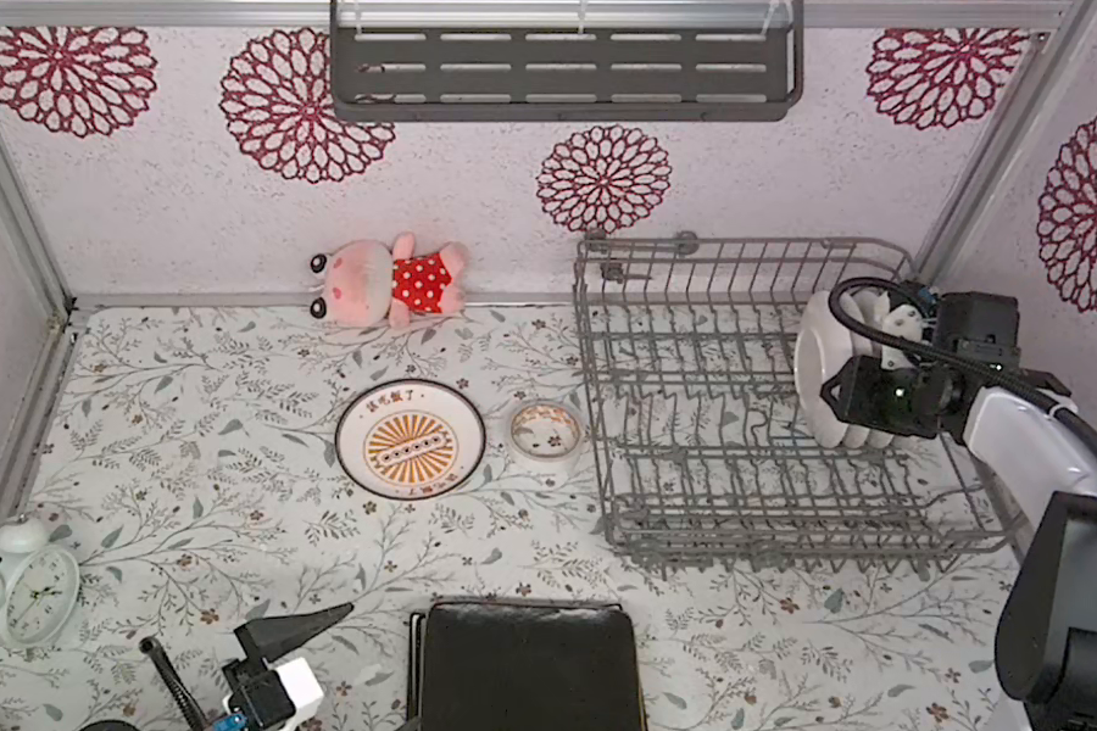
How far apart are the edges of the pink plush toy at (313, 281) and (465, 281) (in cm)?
19.7
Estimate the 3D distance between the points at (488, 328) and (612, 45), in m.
0.399
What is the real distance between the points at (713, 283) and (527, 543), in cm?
47.8
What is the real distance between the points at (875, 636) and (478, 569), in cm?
41.3
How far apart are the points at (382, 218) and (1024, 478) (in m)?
0.793
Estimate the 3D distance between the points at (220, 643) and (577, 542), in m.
0.392
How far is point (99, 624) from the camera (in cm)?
94.1
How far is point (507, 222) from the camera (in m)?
1.199
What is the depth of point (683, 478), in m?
1.044
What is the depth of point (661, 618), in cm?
94.3
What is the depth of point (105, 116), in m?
1.060
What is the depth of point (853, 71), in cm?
102.9
